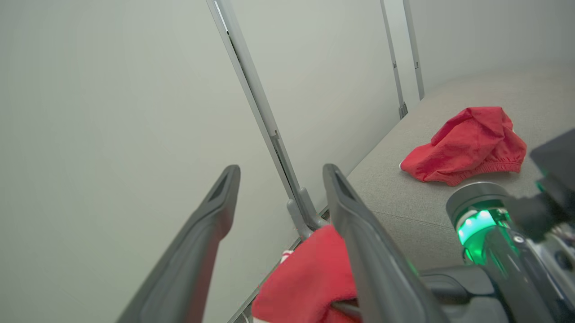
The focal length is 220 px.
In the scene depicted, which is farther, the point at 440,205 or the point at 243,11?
the point at 243,11

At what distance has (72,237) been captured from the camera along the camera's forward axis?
0.417m

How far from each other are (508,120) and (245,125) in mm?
627

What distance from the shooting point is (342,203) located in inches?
3.12

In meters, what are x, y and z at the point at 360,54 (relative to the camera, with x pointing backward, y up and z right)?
(-1.133, 0.520, 0.378)

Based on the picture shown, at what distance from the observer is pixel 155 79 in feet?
1.701

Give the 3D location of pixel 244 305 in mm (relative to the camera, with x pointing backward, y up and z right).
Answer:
(-698, -493, -141)

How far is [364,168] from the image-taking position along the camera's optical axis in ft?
2.084

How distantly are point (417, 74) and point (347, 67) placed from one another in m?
0.593

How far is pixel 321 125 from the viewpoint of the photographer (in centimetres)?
94.5

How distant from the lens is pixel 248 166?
2.304 ft

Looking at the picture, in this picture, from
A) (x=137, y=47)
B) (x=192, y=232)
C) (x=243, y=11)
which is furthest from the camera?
(x=243, y=11)

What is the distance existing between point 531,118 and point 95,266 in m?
1.052

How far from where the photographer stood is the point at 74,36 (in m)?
0.413

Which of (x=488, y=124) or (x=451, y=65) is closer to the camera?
(x=488, y=124)

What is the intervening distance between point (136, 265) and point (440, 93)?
3.825 ft

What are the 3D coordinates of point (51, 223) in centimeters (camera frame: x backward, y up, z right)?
(-39.7, -13.4, -45.6)

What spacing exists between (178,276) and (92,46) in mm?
591

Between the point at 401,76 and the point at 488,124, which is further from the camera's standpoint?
the point at 401,76

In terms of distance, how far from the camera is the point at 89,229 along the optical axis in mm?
436

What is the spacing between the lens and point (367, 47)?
46.43 inches

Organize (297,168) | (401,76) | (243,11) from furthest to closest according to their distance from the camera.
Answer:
(401,76), (297,168), (243,11)

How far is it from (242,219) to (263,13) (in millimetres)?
684
